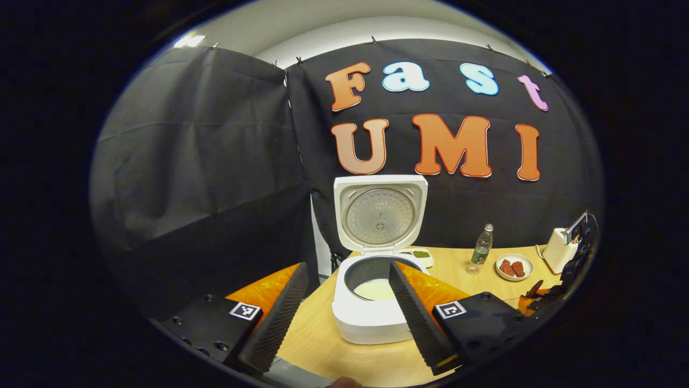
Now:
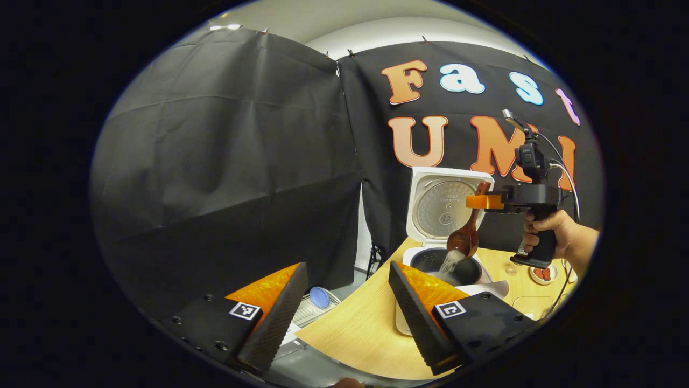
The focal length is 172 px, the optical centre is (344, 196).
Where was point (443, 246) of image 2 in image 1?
[383, 253]
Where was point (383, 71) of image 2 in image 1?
[327, 77]
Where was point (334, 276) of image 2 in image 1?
hidden
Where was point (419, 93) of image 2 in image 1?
[360, 97]
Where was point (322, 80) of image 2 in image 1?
[266, 92]
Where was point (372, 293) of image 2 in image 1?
[321, 303]
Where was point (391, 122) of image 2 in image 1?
[333, 129]
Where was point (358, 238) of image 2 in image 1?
[316, 247]
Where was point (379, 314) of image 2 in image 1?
[327, 323]
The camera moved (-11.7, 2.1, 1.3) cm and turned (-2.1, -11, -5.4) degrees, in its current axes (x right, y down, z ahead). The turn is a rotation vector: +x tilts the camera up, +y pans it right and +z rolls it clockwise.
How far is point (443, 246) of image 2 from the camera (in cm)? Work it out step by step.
In image 1: (383, 253)
Lens distortion: too large to triangulate
Depth by eye ≈ 47.7 cm
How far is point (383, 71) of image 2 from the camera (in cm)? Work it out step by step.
In image 1: (327, 77)
Lens distortion: too large to triangulate
Depth by eye ≈ 80.8 cm
